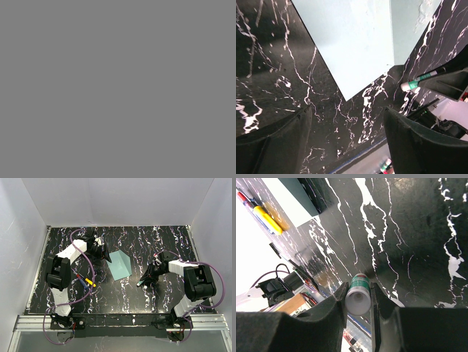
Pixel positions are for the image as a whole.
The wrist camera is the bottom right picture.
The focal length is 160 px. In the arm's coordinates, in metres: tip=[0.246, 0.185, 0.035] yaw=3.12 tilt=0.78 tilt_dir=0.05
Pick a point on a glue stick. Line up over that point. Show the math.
Glue stick: at (359, 301)
Spot straight below the gripper: (375, 270)
Error right in the picture ~ 0.019 m (measured in the arm's xy plane; from this camera angle, the point appears left of the landing spot)
Error up in the picture ~ 0.020 m (measured in the arm's xy plane; from this camera angle, the point appears below the landing spot)
Picture right, in the arm's axes = (cos(yaw), sin(yaw)) = (cos(3.12), sin(3.12)) = (-1.000, 0.022)
Picture up, in the arm's axes = (-sin(yaw), cos(yaw)) = (-0.022, -1.000)
Move = error right * picture right + error up * picture up = 0.019 * (-1.000, 0.022) + 0.020 * (-0.022, -1.000) = (-0.019, -0.020) m
Target = tip + move = (0.246, 0.185) + (-0.019, -0.020) = (0.227, 0.165) m
Length of the move = sqrt((-0.019)**2 + (-0.020)**2) = 0.028 m
Lined up to begin with (within 0.02 m)? 0.028 >= 0.02, so no
